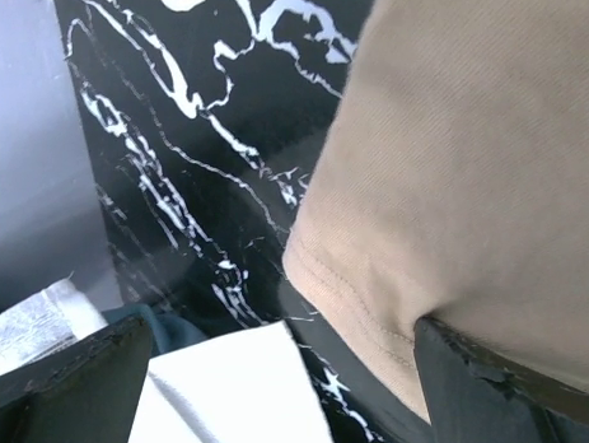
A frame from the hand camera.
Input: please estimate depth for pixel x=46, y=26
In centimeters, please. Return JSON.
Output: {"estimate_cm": 24.3}
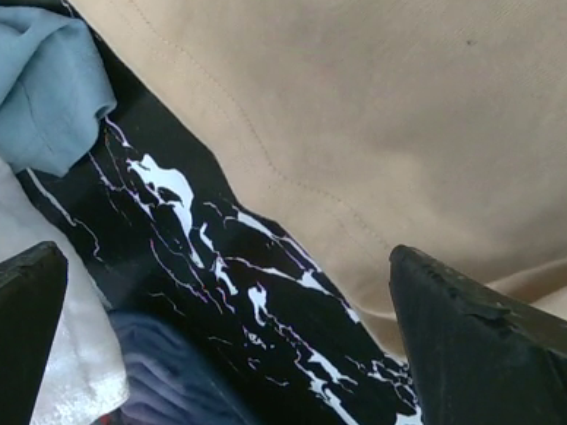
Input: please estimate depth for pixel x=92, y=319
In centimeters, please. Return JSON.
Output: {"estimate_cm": 22.6}
